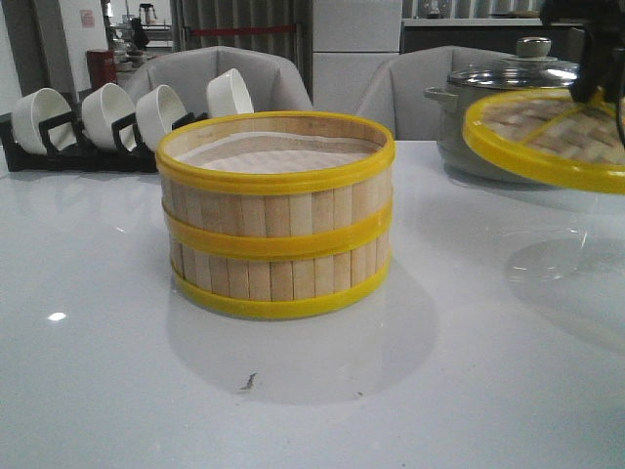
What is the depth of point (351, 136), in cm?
51.9
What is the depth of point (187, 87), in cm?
108.7
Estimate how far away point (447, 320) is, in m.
0.406
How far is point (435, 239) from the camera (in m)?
0.546
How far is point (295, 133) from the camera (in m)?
0.551
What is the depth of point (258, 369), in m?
0.352
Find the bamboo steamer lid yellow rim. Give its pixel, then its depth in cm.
(540, 134), 42.3 cm
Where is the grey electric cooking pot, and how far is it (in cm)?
(454, 148), 71.6 cm
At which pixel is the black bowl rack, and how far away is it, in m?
(64, 145), 0.851 m
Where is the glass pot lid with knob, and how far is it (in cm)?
(533, 65), 70.0 cm
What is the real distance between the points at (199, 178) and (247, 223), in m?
0.050
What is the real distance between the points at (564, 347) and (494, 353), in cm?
5.7
